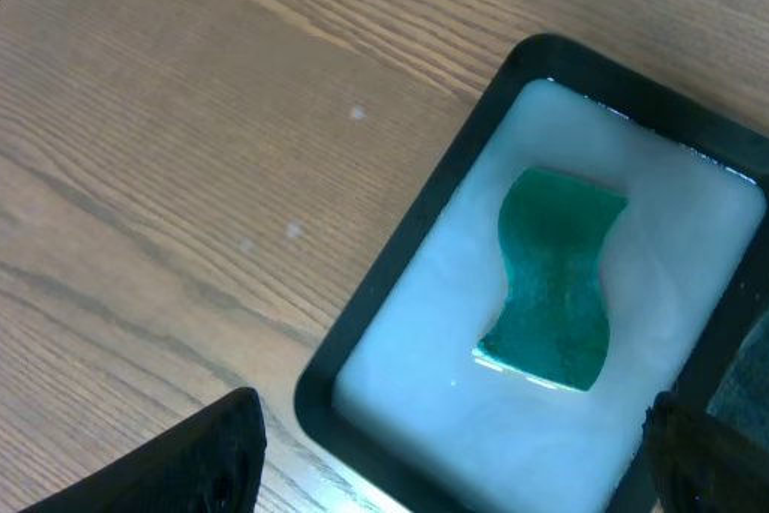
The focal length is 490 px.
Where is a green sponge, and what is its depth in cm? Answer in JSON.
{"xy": [546, 339], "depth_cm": 26.2}
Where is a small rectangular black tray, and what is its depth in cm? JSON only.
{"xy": [549, 56], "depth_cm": 29.6}
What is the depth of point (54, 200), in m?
0.34
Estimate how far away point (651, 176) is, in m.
0.30
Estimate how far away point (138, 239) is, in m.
0.33
